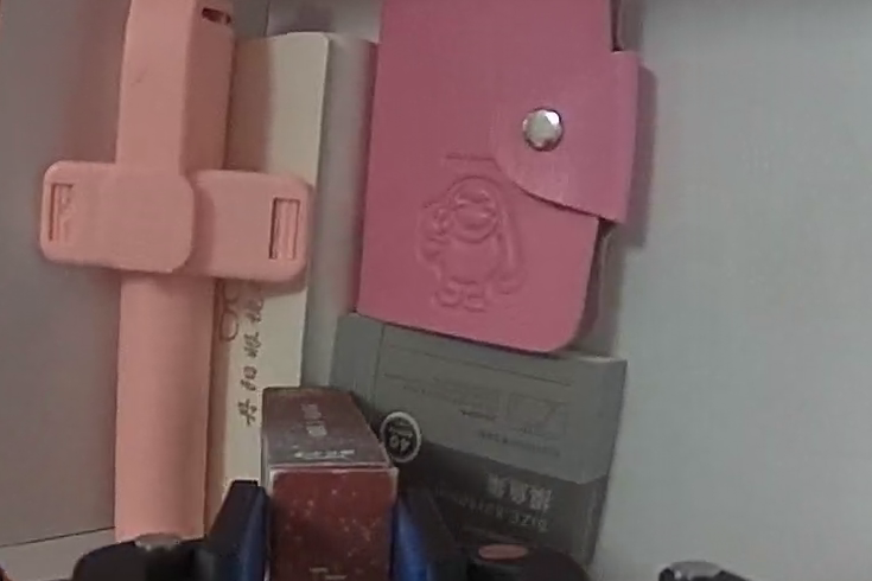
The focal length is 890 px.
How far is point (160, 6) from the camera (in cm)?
22.5
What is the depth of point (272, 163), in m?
0.246
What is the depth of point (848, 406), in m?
0.167
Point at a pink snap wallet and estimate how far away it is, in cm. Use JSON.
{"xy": [503, 128], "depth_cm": 20.8}
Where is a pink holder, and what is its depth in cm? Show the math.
Position in the image: (160, 214)
Endpoints: (82, 265), (311, 211)
Size in the image = sqrt((311 - 82)^2 + (265 - 211)^2) = 235 px
True size ≈ 6.4 cm
Depth = focal length * true size / size in the image = 890 * 6.4 / 235 = 24.2 cm
